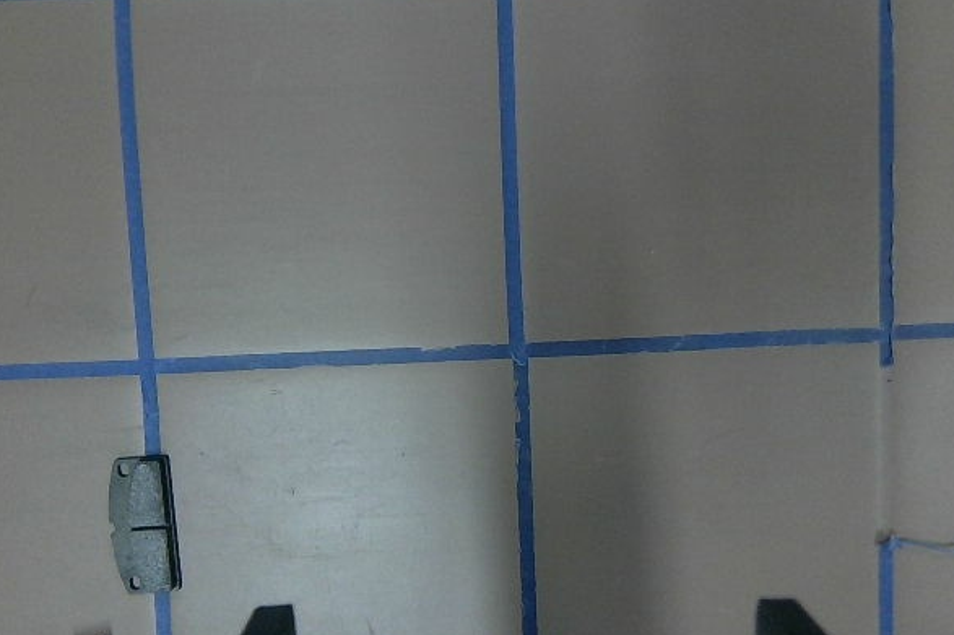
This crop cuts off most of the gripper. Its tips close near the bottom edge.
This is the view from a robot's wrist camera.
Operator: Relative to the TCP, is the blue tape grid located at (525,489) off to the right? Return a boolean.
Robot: true
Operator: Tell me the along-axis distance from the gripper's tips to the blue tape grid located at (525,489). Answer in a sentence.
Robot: Along the tool axis, the blue tape grid located at (525,489) sits beyond the tool tip by 0.33m.
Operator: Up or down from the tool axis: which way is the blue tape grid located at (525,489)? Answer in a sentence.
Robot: In the gripper's frame, pointing straight at the blue tape grid located at (525,489) requires the gripper to move down.
